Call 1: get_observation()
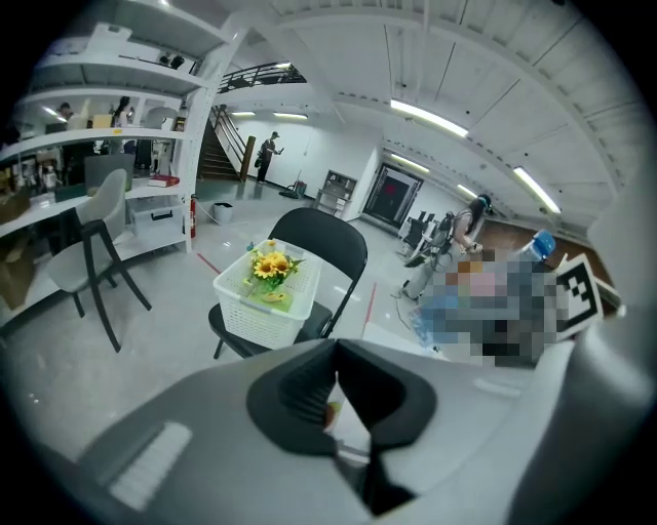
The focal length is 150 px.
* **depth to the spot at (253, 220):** 2.3 m
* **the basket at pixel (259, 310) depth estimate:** 0.3 m
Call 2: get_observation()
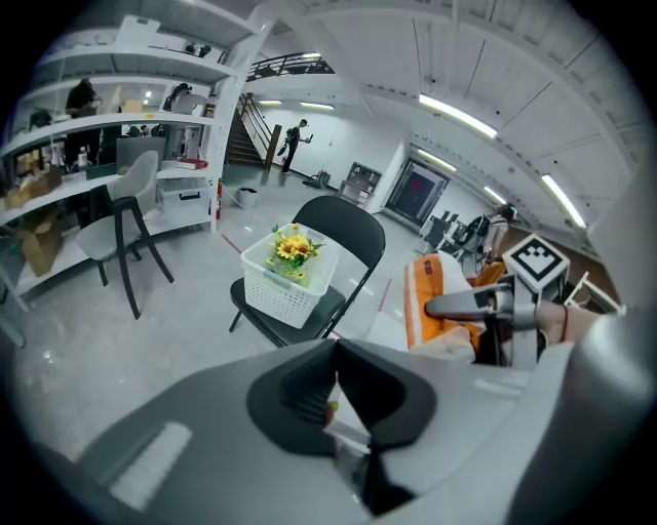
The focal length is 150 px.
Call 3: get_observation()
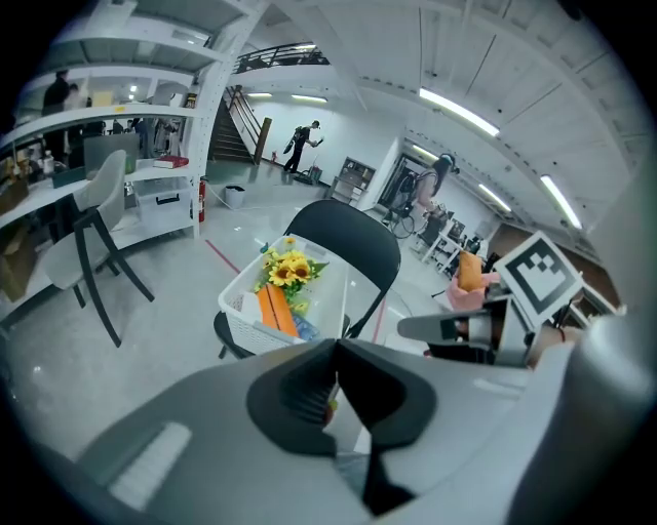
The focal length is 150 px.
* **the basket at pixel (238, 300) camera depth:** 0.3 m
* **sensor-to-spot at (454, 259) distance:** 2.9 m
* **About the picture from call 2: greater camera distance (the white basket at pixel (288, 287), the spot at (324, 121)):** the spot at (324, 121)
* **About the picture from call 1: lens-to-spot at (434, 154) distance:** 3.2 m
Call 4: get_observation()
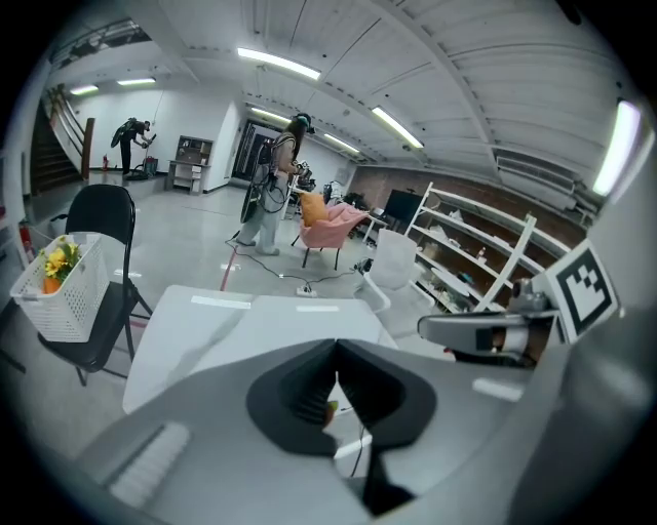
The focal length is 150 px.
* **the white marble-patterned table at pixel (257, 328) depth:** 0.5 m
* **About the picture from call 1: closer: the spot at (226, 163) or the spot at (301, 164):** the spot at (226, 163)
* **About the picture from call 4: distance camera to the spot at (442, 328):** 0.1 m
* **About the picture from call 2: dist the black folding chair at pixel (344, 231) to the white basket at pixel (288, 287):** 0.4 m
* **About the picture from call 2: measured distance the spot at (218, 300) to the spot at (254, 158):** 4.3 m
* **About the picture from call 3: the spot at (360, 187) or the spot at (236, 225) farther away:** the spot at (360, 187)
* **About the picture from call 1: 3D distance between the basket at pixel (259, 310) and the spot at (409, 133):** 4.6 m
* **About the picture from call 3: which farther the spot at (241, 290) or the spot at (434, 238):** the spot at (434, 238)
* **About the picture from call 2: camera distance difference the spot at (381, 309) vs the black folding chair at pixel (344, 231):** 0.7 m
